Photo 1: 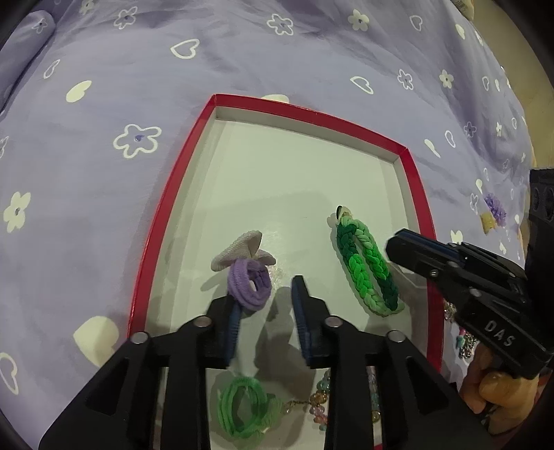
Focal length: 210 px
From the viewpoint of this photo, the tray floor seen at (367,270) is 0.148 m away.
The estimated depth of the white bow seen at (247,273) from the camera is 0.104 m.
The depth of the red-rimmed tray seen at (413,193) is 0.177 m.
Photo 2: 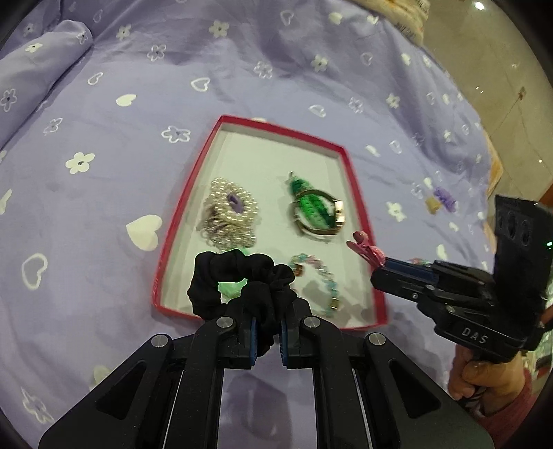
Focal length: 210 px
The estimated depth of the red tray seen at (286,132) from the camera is 0.318 m.
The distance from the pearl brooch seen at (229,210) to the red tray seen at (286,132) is 0.188 m.
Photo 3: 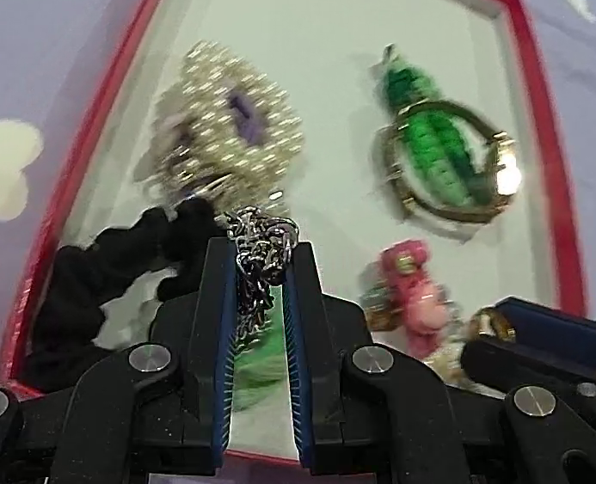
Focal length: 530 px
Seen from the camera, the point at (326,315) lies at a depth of 0.098 m.
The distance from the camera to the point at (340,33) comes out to 0.260 m.
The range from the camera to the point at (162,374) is 0.081 m.
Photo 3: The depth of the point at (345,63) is 0.254 m.
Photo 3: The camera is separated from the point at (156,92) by 0.204 m.
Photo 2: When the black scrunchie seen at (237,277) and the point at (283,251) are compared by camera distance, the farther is the point at (283,251).
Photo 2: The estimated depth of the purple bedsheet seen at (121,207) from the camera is 0.184 m.
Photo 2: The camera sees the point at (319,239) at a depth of 0.242 m.
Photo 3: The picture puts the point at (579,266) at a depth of 0.220 m.
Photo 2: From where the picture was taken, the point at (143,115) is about 0.256 m away.
